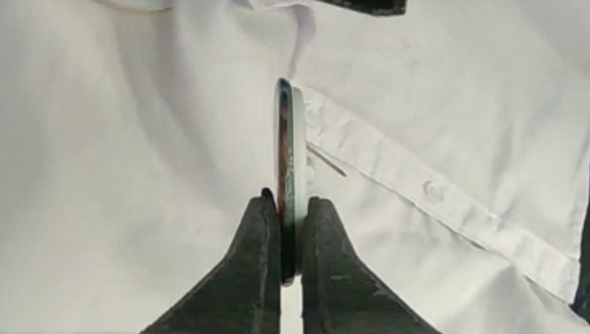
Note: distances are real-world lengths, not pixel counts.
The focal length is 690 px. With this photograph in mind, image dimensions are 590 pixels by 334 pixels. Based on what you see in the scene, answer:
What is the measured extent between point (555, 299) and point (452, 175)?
107 mm

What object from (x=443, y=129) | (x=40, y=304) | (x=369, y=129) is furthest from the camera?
(x=443, y=129)

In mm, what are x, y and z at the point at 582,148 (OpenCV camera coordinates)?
(199, -13, 476)

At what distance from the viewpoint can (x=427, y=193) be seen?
15.81 inches

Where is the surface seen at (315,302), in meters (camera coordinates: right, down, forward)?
(0.003, 0.017, 0.091)

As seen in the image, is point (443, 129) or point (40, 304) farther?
point (443, 129)

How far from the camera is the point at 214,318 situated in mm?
84

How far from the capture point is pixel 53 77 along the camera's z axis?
25.6 cm

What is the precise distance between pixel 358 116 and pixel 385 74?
0.110 feet

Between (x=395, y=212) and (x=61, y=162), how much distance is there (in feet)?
0.639

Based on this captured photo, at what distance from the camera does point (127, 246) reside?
27.5 cm

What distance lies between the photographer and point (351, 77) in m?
0.385

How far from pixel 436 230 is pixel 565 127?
0.138 meters

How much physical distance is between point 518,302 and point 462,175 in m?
0.081

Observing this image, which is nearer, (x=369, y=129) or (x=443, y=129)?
(x=369, y=129)

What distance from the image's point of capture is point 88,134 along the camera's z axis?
265 millimetres

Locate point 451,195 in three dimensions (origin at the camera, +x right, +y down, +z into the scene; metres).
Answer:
(0.092, 0.016, 0.410)

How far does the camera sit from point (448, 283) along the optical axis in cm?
39.9

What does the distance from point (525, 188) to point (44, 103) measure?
0.307 metres

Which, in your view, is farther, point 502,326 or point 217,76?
point 502,326

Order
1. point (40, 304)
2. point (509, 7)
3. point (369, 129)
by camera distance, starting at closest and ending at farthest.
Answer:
point (40, 304), point (369, 129), point (509, 7)

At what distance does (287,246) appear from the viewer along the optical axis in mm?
121

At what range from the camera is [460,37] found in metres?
0.433
